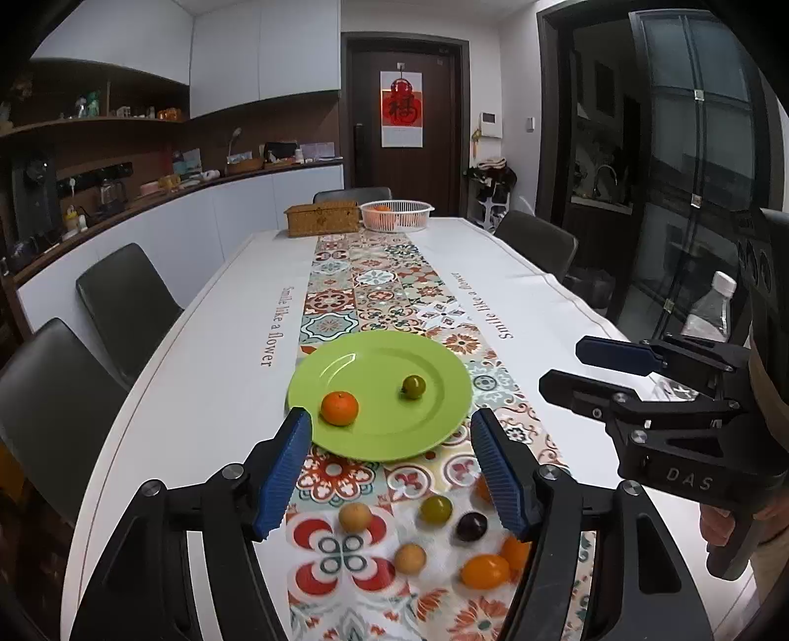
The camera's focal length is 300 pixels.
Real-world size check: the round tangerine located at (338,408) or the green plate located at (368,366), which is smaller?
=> the round tangerine
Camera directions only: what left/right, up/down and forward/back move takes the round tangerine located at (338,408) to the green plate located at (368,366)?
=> 25 millimetres to the right; 35 millimetres up; 99 millimetres forward
